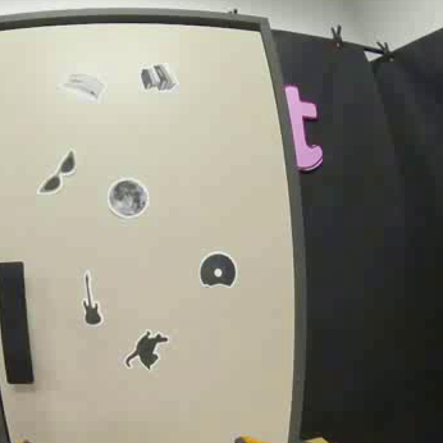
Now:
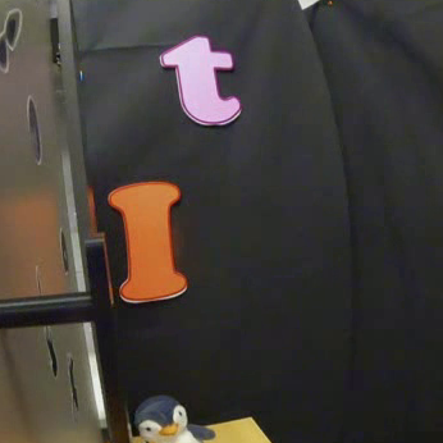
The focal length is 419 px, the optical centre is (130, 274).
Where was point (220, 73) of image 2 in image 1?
[307, 122]
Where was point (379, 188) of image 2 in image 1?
[428, 229]
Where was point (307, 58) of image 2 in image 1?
[375, 110]
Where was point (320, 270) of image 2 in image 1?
[380, 296]
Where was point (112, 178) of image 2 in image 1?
hidden
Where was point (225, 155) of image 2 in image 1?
[312, 196]
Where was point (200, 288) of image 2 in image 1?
hidden
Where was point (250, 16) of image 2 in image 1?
[328, 68]
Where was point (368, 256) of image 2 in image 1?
[416, 285]
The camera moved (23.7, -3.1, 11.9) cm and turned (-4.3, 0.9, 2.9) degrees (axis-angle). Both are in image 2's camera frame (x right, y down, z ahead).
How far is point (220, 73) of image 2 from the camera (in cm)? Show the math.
In image 1: (307, 122)
Lens distortion: too large to triangulate
Estimated depth ≈ 86.8 cm
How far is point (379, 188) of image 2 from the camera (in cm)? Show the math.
In image 1: (428, 229)
Lens distortion: too large to triangulate
Estimated depth ≈ 88.3 cm
